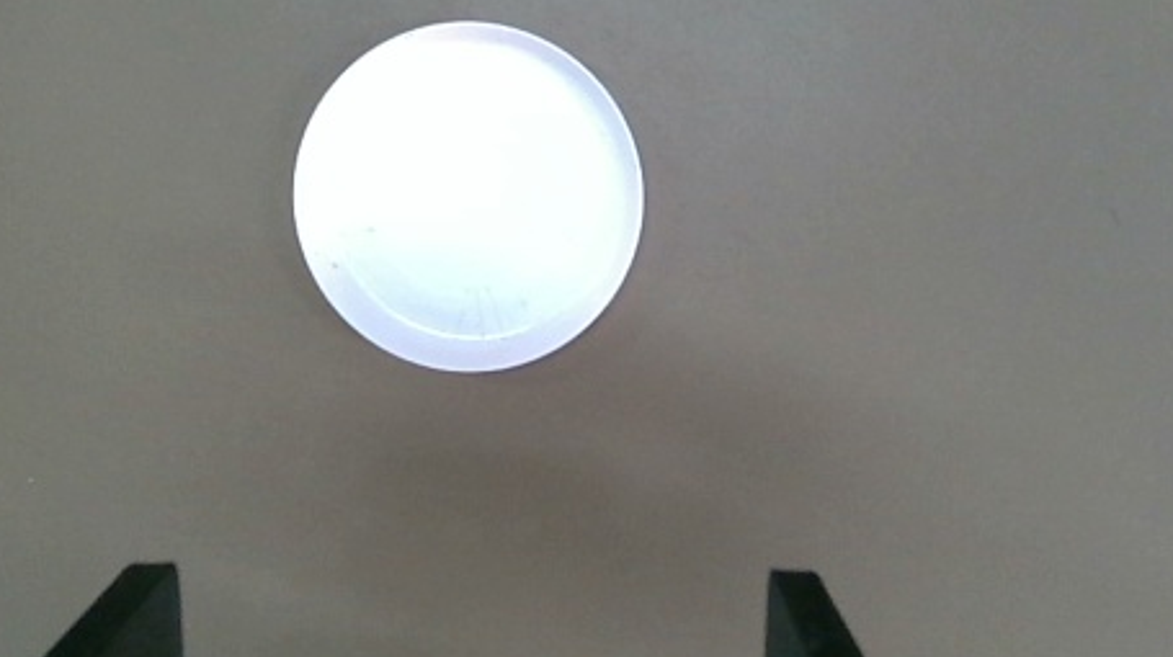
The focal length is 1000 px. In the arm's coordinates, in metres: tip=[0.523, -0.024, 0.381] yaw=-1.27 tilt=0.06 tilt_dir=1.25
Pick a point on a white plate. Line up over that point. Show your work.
White plate: pixel (470, 186)
Where the gripper would land: (558, 284)
Offset right in the picture: about -0.047 m
Offset up in the picture: about 0.054 m
Picture right, in the arm's axes = (cos(yaw), sin(yaw)) = (cos(-1.27), sin(-1.27)) = (0.296, -0.955)
Picture up, in the arm's axes = (-sin(yaw), cos(yaw)) = (0.955, 0.296)
Move = offset right * picture right + offset up * picture up = -0.047 * (0.296, -0.955) + 0.054 * (0.955, 0.296) = (0.038, 0.061) m
New position = tip + move = (0.523, -0.024) + (0.038, 0.061) = (0.561, 0.037) m
Length of the move = sqrt(0.038^2 + 0.061^2) = 0.072 m
Already lined up (within 0.02 m)? 0.072 >= 0.02, so no
